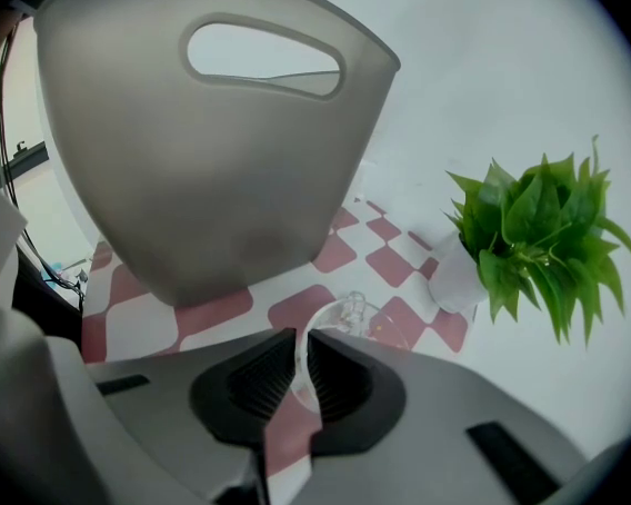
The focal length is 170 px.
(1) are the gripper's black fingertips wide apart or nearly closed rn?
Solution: nearly closed
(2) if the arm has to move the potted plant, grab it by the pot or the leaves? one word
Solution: pot
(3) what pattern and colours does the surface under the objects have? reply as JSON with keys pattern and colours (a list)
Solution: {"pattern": "checkered", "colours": ["red", "white"]}
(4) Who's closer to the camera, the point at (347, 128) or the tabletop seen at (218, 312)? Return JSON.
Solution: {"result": "point at (347, 128)"}
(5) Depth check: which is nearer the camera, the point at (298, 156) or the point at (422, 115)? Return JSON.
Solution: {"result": "point at (298, 156)"}
